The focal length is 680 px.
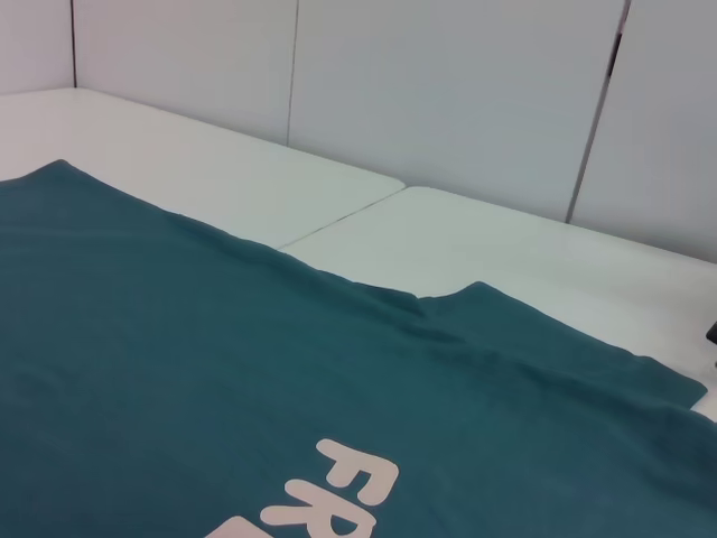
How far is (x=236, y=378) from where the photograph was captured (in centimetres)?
41.5

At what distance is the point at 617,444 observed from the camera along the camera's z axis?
0.397 m

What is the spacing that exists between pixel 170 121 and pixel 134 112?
0.189ft

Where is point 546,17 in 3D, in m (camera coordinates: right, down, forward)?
(0.206, -0.271, 0.729)

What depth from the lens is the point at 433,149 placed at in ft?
2.742

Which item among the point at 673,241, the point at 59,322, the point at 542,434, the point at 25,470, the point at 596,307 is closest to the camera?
the point at 25,470

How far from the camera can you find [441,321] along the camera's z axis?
0.509m

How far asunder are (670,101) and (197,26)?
1.983ft

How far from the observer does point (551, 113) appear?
75.8cm

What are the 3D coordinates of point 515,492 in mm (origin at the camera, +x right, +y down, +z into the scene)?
(85, 113, 353)

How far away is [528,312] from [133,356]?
0.295 m

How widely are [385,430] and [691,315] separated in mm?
340

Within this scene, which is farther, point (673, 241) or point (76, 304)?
point (673, 241)

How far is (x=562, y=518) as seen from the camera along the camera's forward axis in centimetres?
34.1

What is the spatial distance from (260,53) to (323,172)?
198mm

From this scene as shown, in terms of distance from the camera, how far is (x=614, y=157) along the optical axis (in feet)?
2.436

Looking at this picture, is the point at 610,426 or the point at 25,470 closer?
the point at 25,470

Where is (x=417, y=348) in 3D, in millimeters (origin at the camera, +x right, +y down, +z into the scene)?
(46, 51, 471)

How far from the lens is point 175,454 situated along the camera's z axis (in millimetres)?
348

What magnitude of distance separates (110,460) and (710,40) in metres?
0.653

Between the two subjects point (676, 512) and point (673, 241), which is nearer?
point (676, 512)

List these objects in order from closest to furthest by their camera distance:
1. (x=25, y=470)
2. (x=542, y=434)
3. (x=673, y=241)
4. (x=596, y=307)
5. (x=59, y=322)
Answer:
(x=25, y=470)
(x=542, y=434)
(x=59, y=322)
(x=596, y=307)
(x=673, y=241)

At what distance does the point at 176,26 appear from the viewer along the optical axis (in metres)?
0.952
